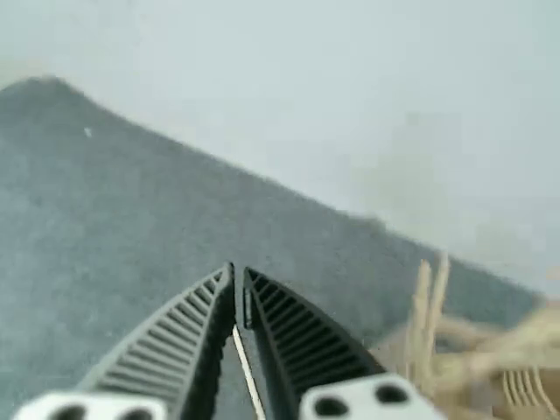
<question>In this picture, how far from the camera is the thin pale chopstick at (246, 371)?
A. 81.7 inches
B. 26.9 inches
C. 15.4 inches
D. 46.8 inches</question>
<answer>C</answer>
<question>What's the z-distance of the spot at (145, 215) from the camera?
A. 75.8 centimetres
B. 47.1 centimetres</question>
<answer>B</answer>
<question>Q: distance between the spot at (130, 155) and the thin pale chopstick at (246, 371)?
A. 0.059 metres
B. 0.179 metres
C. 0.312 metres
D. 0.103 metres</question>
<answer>C</answer>
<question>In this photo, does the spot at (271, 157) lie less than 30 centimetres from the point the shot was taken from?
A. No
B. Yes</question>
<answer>A</answer>
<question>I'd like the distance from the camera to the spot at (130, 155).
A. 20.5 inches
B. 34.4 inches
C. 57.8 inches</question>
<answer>A</answer>
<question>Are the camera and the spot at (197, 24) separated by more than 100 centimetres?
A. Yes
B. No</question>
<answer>B</answer>
